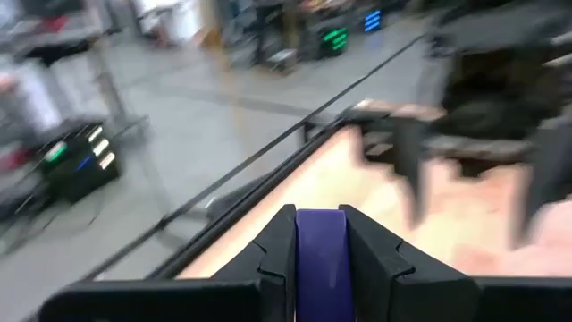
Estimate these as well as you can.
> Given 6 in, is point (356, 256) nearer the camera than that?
yes
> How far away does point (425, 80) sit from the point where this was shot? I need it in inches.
about 131.8 in
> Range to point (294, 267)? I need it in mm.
about 76 mm
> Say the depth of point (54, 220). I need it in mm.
about 1867 mm
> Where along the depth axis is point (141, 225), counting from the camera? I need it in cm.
about 173.8 cm
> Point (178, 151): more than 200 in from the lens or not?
no
